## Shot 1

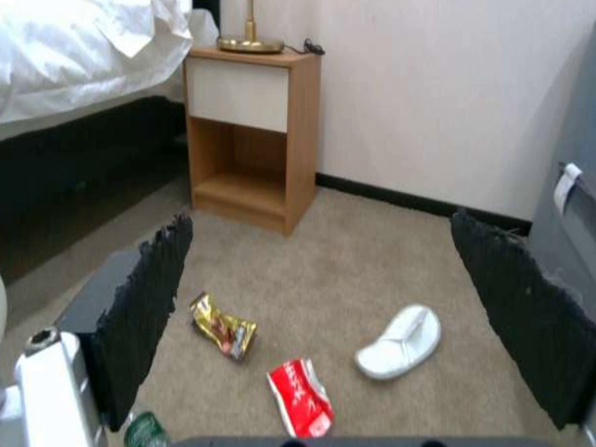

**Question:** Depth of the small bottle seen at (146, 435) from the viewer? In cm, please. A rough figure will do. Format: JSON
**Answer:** {"answer_cm": 52}

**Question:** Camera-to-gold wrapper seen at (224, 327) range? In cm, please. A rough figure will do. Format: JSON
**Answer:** {"answer_cm": 76}

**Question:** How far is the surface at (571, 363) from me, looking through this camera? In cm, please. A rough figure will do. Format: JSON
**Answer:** {"answer_cm": 7}

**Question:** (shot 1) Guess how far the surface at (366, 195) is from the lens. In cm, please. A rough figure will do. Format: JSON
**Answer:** {"answer_cm": 137}

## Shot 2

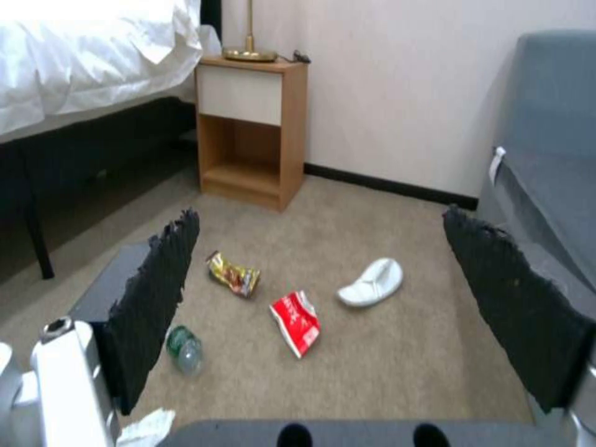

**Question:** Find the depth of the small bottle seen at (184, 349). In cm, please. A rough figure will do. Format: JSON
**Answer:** {"answer_cm": 66}

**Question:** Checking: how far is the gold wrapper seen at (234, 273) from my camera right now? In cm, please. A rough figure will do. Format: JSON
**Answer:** {"answer_cm": 92}

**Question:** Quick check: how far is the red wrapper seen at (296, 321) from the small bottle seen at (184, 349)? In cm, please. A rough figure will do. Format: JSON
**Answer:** {"answer_cm": 28}

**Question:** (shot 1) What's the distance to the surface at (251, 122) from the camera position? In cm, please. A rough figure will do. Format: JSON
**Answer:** {"answer_cm": 102}

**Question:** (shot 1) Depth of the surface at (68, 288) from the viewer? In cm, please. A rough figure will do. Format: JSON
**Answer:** {"answer_cm": 86}

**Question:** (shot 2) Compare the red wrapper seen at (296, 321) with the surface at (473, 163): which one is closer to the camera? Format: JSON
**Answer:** {"answer": "red wrapper seen at (296, 321)"}

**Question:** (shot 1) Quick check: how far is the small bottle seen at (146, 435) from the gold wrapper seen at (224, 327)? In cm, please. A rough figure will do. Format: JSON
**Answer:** {"answer_cm": 27}

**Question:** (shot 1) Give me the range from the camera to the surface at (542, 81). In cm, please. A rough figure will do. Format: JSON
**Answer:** {"answer_cm": 104}

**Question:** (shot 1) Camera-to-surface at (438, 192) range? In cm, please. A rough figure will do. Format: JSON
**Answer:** {"answer_cm": 126}

